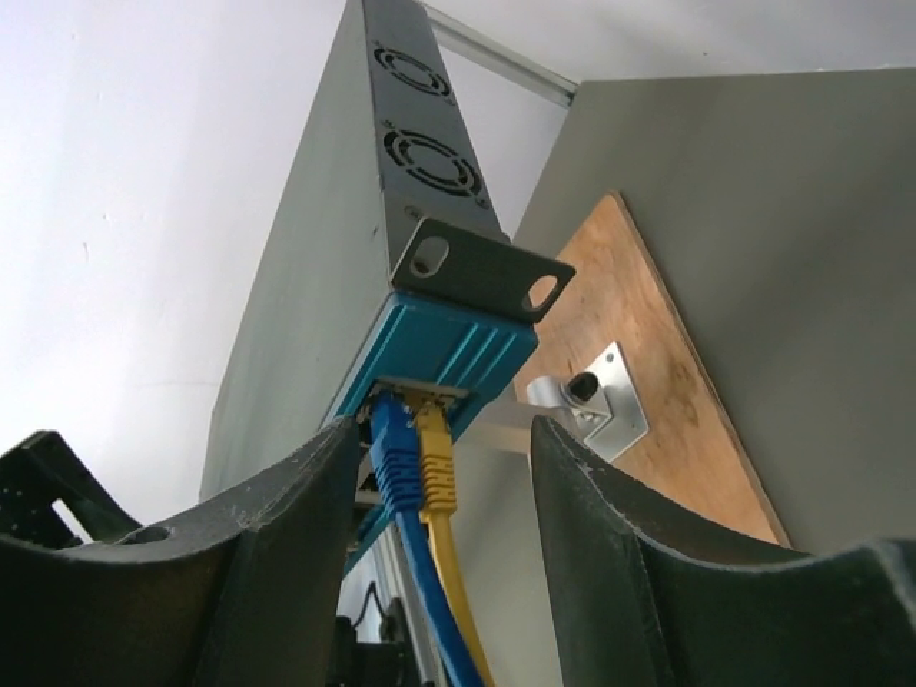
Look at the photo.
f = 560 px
If a line-scan sensor read this frame column by column starting from the right edge, which would it capture first, the blue plug seen at (x=392, y=441) or the metal bracket seen at (x=596, y=398)?
=> the metal bracket
Would the yellow plug seen at (x=434, y=458) need a longer hook than the metal bracket seen at (x=596, y=398) to pull it in to the camera?
=> no
If the blue plug seen at (x=392, y=441) were moved slightly rightward in the frame, would it get farther from the metal bracket seen at (x=596, y=398) in the image?
=> no
Moving the metal bracket seen at (x=596, y=398) and the yellow plug seen at (x=434, y=458) only sideways so that one eclipses the other as seen from the camera, which gets eclipsed, the yellow plug seen at (x=434, y=458) or the metal bracket seen at (x=596, y=398)?
=> the metal bracket
